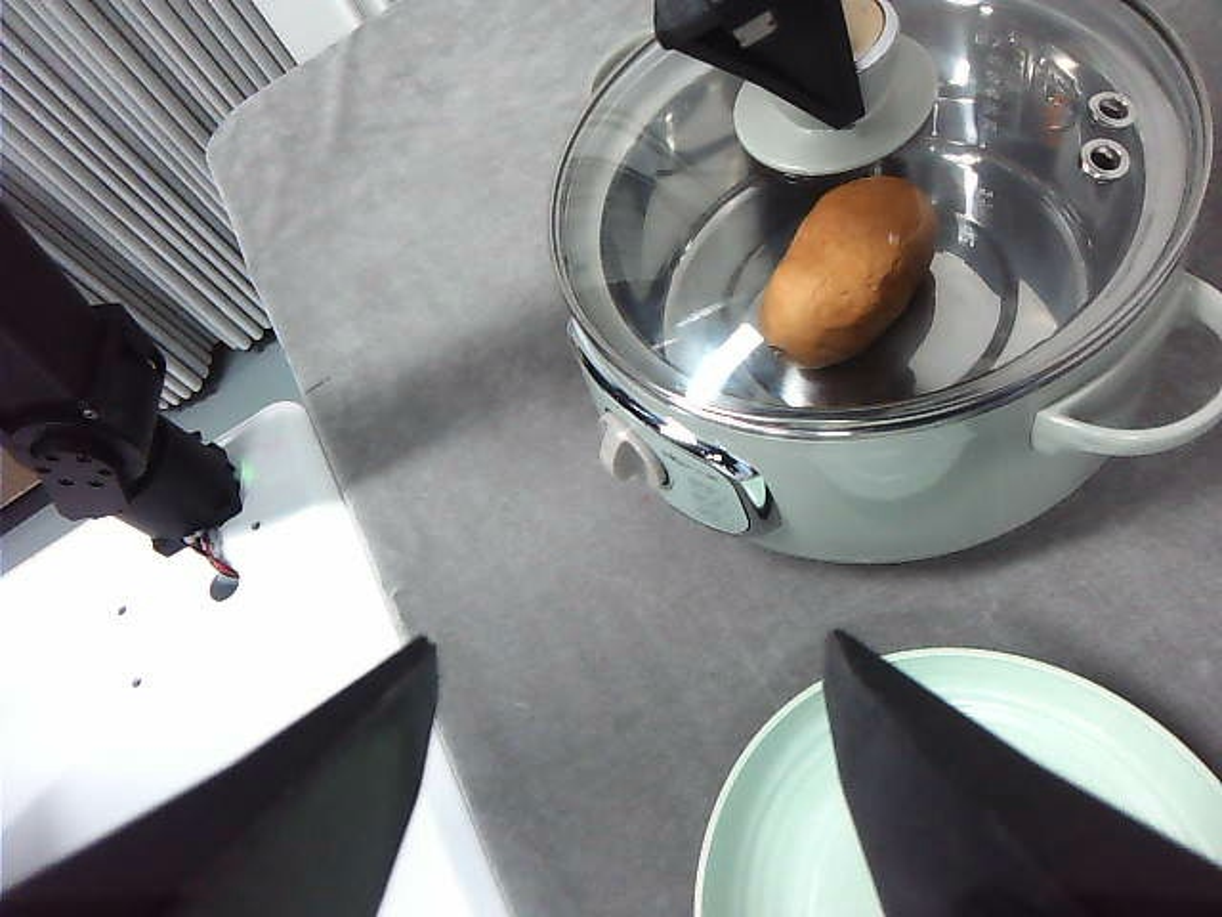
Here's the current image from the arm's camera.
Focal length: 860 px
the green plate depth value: 13.6 inches.
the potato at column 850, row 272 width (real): 2.2 inches.
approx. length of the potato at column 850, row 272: 3.4 inches.
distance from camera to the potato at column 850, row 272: 13.9 inches.
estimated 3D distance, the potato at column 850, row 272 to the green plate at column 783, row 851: 9.2 inches.
